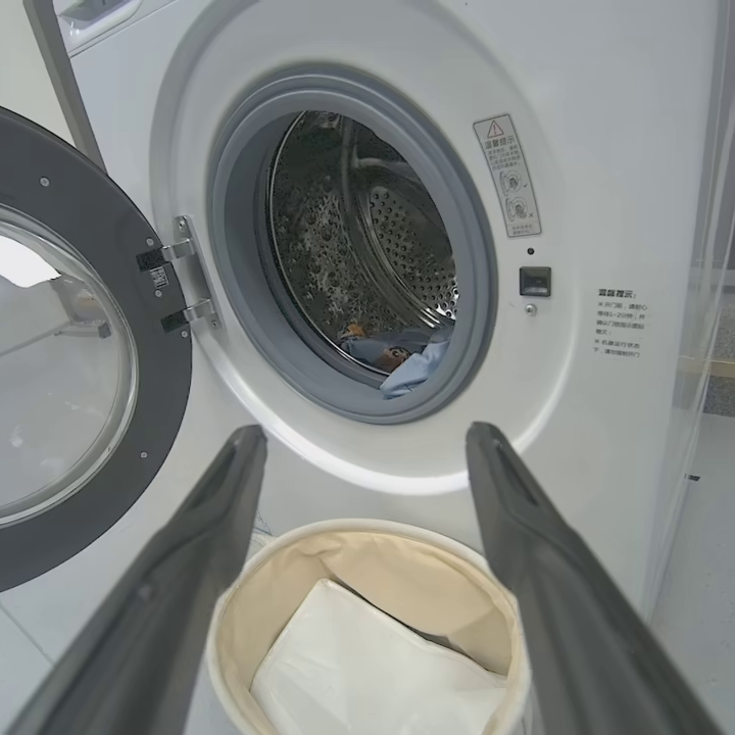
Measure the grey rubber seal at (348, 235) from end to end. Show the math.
Real size ≈ 33.7 cm
Edges: (269, 77), (436, 411)
Size in the image = √((436 - 269)² + (411 - 77)²) = 373 px
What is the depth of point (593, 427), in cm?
38.3
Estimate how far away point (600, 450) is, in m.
0.388
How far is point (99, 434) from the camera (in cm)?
55.4
